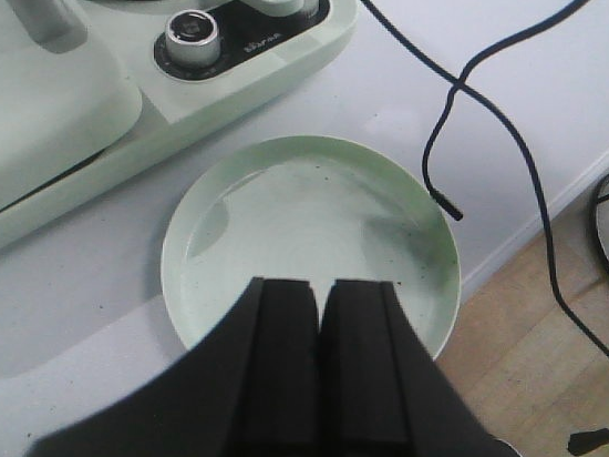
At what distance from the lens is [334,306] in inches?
4.06

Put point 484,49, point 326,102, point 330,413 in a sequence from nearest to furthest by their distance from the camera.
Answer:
point 330,413 → point 326,102 → point 484,49

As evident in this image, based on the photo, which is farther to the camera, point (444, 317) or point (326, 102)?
point (326, 102)

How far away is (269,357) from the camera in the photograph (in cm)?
9.0

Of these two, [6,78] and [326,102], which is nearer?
[6,78]

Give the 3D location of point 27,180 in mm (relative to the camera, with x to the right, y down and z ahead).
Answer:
(-141, -25, 282)

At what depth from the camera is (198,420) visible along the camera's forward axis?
72 mm

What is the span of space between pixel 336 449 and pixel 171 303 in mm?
261

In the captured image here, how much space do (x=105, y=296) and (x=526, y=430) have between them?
3.476 ft

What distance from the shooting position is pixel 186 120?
1.107 feet

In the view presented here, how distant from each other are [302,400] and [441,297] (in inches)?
11.09

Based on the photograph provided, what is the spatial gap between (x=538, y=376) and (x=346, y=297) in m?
1.241

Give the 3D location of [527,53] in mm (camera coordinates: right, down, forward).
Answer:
(198, -155, 471)

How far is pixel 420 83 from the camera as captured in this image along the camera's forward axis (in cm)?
44.4

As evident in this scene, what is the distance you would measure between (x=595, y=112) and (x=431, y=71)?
143mm

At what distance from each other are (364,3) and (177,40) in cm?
21.3

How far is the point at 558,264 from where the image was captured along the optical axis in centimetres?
132.1

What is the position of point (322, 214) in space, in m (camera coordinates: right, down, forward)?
(0.013, -0.010, 0.374)

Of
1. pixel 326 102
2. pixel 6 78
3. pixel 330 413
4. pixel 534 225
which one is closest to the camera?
pixel 330 413

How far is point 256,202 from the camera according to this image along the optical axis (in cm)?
37.3

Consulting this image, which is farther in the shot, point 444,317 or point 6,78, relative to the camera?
point 444,317

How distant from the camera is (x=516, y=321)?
4.103ft

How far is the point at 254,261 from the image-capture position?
1.160ft
